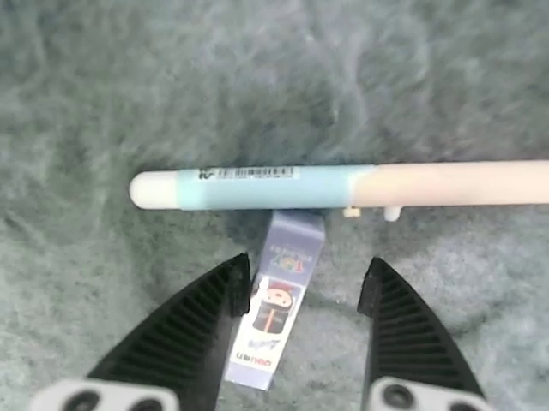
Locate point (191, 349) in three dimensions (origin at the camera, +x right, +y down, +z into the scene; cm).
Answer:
(-2.1, 3.4, 9.2)

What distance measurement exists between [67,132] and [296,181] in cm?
7.0

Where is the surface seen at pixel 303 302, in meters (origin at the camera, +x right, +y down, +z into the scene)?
(0.007, 0.034, 0.137)

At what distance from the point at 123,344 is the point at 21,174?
0.234 ft

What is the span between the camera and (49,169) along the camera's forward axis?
0.398ft

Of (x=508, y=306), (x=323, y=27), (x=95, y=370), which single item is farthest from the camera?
(x=508, y=306)

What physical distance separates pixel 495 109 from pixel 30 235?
15.1 centimetres

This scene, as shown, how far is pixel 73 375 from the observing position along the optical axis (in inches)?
6.12

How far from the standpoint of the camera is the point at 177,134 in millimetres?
115

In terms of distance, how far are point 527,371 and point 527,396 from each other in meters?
0.013

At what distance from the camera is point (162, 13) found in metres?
0.103

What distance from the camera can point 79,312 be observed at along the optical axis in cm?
14.3

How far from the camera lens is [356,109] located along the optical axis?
4.33 inches

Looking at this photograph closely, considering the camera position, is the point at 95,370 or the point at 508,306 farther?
the point at 508,306

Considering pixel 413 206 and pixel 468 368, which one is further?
pixel 413 206

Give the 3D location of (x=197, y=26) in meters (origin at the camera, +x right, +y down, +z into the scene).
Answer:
(-0.023, -0.048, 0.104)

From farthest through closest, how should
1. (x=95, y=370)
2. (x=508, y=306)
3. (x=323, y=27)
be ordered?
(x=508, y=306), (x=323, y=27), (x=95, y=370)

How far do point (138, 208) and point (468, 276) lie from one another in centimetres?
11.1

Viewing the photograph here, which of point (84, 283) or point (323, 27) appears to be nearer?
point (323, 27)

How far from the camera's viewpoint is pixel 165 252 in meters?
0.131

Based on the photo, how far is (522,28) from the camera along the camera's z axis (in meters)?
0.101

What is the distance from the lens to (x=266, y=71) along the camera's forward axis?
107 millimetres
